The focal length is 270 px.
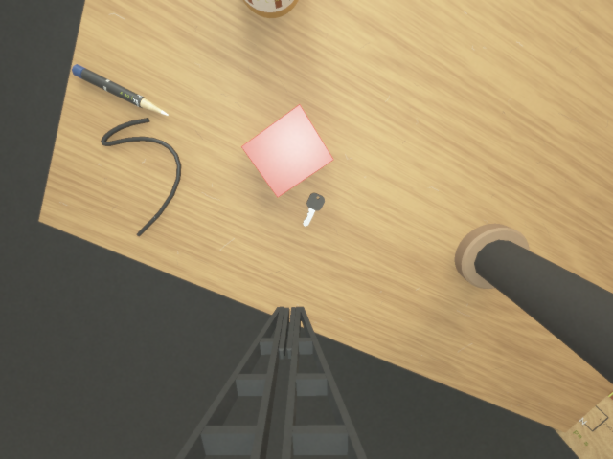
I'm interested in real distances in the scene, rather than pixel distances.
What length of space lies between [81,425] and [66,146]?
182.1 centimetres

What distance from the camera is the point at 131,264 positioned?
1.15m

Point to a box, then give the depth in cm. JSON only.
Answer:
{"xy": [287, 151], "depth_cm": 28.5}

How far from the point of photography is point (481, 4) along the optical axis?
287 millimetres

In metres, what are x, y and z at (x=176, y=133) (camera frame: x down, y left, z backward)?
(-0.112, 0.152, -0.320)

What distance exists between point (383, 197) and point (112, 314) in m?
1.37

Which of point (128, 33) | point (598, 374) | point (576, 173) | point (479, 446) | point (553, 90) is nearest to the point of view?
point (128, 33)

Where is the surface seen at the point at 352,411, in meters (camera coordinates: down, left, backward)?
(0.971, -0.247, -1.457)

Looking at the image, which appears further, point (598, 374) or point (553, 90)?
point (598, 374)

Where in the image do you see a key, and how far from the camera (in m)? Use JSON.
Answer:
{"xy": [313, 206], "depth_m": 0.349}

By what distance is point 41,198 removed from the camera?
1.05 meters

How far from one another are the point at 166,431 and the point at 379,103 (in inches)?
74.18

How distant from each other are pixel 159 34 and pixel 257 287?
316 mm

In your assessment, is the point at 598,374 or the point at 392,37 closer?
the point at 392,37

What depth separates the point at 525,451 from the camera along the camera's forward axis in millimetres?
1598

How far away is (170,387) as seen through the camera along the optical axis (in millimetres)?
1371

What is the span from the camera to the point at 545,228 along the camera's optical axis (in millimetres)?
371

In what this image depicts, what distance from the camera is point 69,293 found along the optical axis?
1184 millimetres

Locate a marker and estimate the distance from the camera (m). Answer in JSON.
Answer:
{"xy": [114, 88], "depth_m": 0.292}

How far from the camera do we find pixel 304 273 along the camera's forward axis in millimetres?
383
